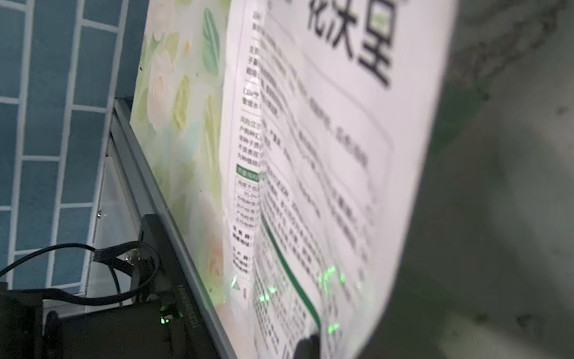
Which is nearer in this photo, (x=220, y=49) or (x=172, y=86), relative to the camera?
(x=220, y=49)

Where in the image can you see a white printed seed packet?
(339, 100)

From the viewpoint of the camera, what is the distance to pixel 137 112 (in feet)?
1.192

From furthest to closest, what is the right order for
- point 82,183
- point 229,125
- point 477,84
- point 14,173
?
point 82,183 > point 14,173 > point 229,125 > point 477,84

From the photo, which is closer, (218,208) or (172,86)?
(218,208)

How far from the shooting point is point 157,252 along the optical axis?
264 millimetres

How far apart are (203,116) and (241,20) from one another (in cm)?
9.7

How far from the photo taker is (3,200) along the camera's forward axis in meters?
0.441

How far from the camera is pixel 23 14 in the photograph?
0.364 m

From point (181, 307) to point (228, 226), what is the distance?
64 mm

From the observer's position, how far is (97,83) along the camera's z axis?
426 mm

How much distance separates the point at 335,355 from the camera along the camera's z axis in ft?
0.261

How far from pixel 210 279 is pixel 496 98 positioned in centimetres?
17.8

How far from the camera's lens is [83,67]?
0.412 meters

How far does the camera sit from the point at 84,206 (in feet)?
1.607

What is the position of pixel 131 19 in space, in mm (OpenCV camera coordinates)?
(-173, -169, 409)

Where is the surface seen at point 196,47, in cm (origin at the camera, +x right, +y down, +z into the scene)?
(-6.0, -8.3, 24.2)

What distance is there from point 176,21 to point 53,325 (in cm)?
19.8
